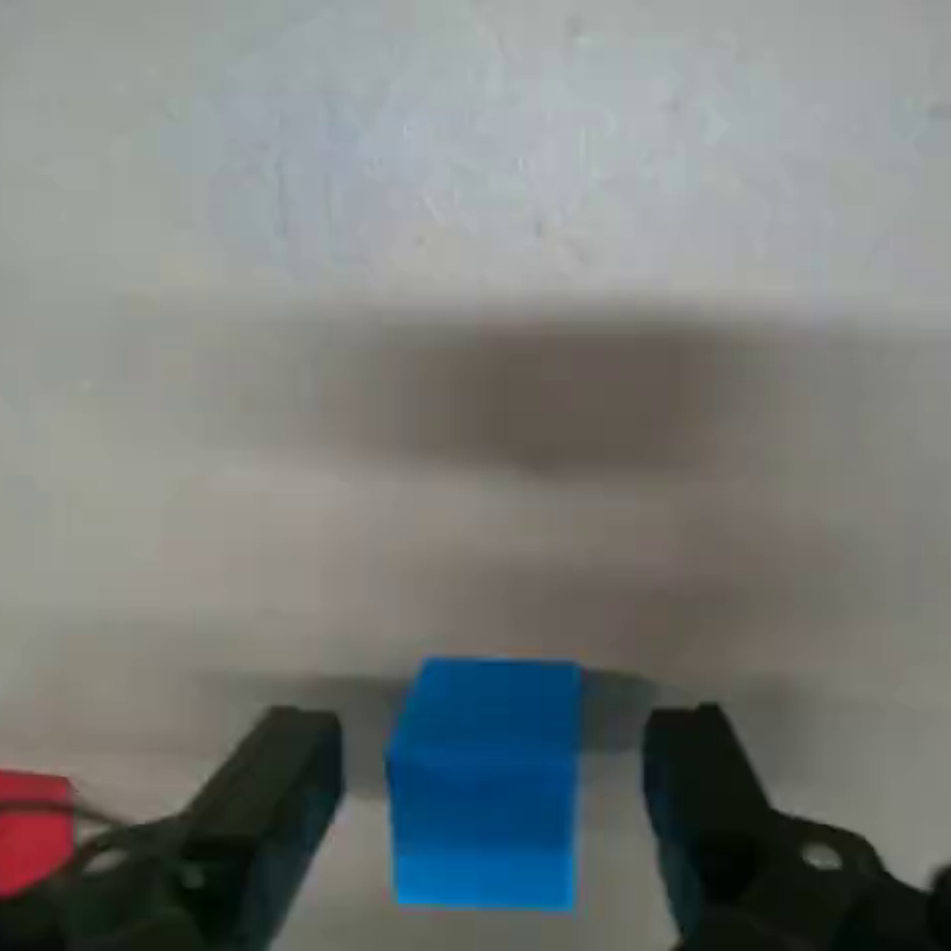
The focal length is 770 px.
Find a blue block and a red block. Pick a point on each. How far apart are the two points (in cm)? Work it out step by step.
Blue block: at (486, 741), depth ≈ 14.0 cm
Red block: at (14, 850), depth ≈ 17.0 cm
Gap in the image plane ≈ 11.3 cm
Depth gap = 17.0 - 14.0 = 3.0 cm
Straight-line distance = sqrt(gap in the image plane^2 + depth gap^2) = sqrt(11.3^2 + 3.0^2) = 11.7 cm
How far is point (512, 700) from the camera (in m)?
0.154
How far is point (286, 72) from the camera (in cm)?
14.1
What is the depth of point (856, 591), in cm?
16.2
